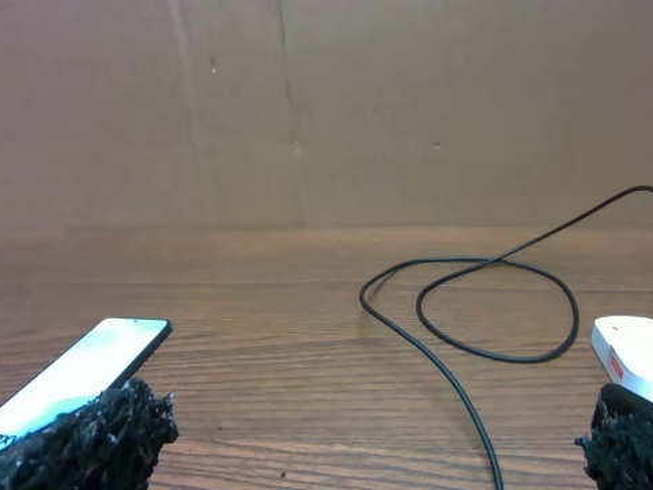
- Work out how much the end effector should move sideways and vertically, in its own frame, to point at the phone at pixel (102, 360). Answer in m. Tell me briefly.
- You'd move 0.245 meters left and 0.181 meters down.
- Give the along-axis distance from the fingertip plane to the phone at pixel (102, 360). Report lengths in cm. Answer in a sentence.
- The fingertips would draw level with the phone at pixel (102, 360) after a forward move of 23.3 centimeters.
